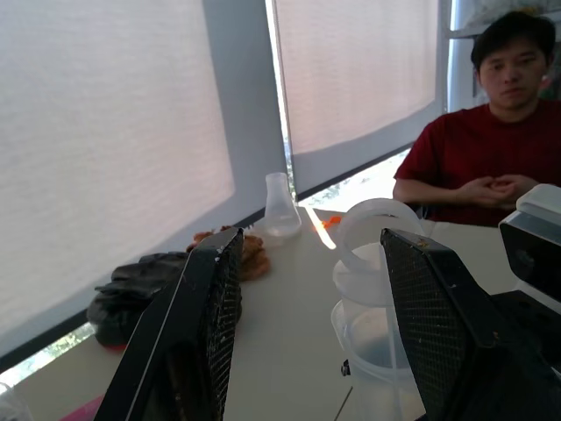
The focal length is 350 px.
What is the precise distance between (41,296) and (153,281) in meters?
0.30

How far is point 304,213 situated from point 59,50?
612 millimetres

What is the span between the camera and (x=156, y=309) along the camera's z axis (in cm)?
6.5

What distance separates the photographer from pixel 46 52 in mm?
619

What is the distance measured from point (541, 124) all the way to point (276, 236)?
0.85 meters

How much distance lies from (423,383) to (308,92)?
4.036 ft

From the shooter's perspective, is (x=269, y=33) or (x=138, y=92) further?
(x=269, y=33)

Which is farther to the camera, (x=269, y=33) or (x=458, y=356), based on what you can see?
(x=269, y=33)

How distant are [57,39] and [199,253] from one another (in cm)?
74.6

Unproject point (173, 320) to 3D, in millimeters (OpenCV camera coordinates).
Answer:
(-19, 19, 62)

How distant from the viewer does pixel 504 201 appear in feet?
2.98

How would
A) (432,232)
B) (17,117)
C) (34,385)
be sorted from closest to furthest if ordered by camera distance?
(34,385)
(17,117)
(432,232)

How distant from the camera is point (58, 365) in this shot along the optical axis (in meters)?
0.49

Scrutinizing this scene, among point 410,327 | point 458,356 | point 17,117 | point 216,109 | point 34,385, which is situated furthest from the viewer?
point 216,109

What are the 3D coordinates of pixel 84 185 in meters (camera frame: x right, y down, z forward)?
(-0.393, -0.053, 0.698)

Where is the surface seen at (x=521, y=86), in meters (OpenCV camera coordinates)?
(0.680, -0.353, 0.969)

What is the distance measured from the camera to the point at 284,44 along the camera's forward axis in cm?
109.1

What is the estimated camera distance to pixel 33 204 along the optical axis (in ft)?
2.07

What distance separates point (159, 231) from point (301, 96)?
0.68m

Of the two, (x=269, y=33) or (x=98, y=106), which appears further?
(x=269, y=33)

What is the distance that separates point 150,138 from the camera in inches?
31.47

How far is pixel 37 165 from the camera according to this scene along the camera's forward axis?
2.059 feet

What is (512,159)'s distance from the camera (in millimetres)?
1010
